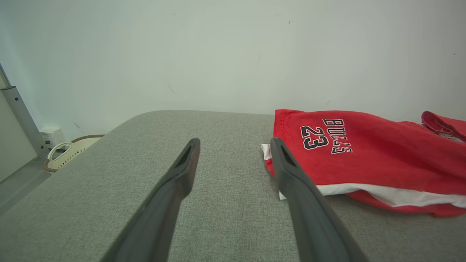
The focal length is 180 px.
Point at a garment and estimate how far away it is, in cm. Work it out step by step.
Position in the image: (377, 159)
Opposite edges: (369, 203), (370, 114)
Span in the image = sqrt((370 - 369)^2 + (203 - 114)^2) = 89 px
Physical span ≈ 11.0 cm
Distance from the camera = focal length * physical span / span in the image = 180 * 11.0 / 89 = 22.2 cm
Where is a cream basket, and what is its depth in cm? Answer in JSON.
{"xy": [83, 142], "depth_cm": 70.6}
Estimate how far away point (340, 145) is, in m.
0.22
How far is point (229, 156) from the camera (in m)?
0.29
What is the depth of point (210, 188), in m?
0.23
